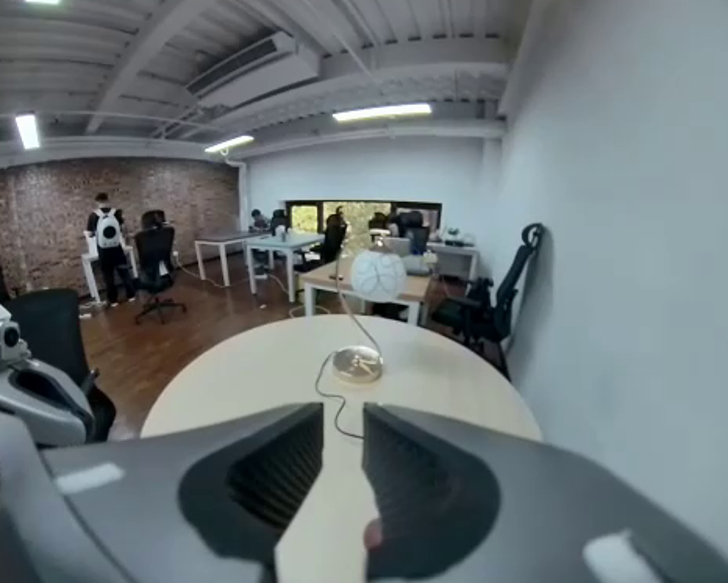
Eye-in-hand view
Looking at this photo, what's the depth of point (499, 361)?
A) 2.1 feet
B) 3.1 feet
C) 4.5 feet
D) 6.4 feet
D) 6.4 feet

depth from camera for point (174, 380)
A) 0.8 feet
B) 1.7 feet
B) 1.7 feet

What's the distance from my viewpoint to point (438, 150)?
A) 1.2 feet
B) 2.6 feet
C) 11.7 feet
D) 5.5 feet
C) 11.7 feet

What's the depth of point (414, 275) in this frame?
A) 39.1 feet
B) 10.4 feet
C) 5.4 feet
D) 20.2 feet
C) 5.4 feet

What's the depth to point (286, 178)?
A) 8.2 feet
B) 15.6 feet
B) 15.6 feet

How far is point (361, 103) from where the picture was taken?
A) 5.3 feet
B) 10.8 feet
B) 10.8 feet

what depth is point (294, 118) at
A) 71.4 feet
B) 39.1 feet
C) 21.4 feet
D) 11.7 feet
D) 11.7 feet

